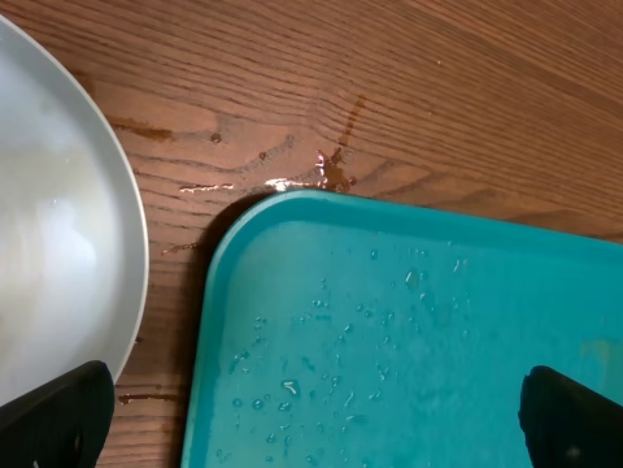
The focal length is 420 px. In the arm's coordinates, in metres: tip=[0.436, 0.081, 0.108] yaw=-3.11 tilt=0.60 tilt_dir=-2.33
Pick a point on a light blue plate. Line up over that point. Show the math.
Light blue plate: pixel (388, 310)
Spot straight below the gripper: (212, 297)
Error right in the image ≈ 0.104 m
Error up in the image ≈ -0.017 m
Image right, in the arm's axes = (cos(yaw), sin(yaw)) = (cos(-3.11), sin(-3.11)) = (-1.000, -0.032)
Image up, in the arm's axes = (-sin(yaw), cos(yaw)) = (0.032, -1.000)
Move = error right × image right + error up × image up = 0.104 × (-1.000, -0.032) + (-0.017) × (0.032, -1.000) = (-0.105, 0.014) m
Target = tip + move = (0.436, 0.081) + (-0.105, 0.014) = (0.331, 0.095) m
Length of the move = √((-0.105)² + 0.014²) = 0.106 m
Lined up before moving (within 0.02 m)? 0.106 ≥ 0.02, so no
